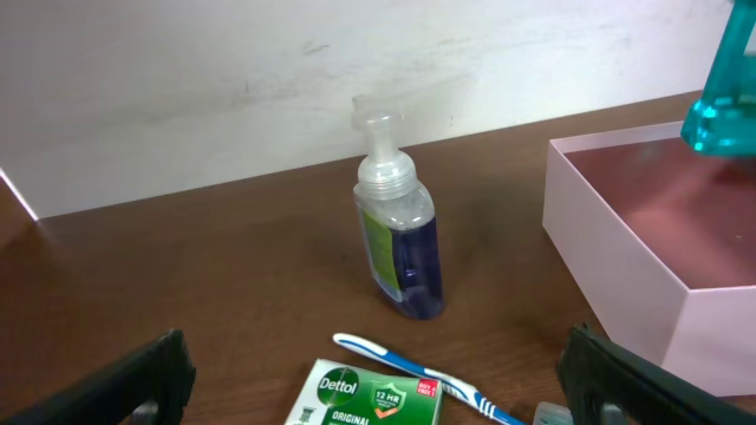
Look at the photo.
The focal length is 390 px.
(1) Say whether the arm needs to shift left or right to align with the toothbrush located at <352, 342>.
Solution: Left
(2) Does the soap box located at <350, 396> lie on the left-hand or right-hand side of the gripper?
Solution: Left
(3) How far does the arm still need to advance before the fingertips are even with the spray bottle located at <392, 196>? Give it in cm. Roughly is fine.
Solution: 16 cm
(4) State the up/down offset of the soap box located at <350, 396> from the gripper's pointing line in the tool frame. Give it in cm. Roughly is fine.
Solution: Down: 13 cm
